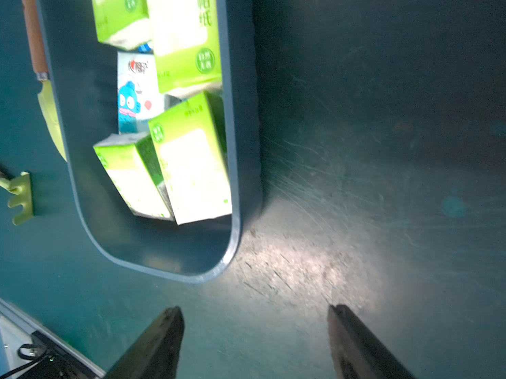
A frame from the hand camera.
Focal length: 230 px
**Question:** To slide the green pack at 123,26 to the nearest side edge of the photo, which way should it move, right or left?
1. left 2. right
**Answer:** 1. left

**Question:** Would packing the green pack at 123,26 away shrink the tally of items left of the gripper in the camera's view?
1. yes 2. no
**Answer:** 1. yes

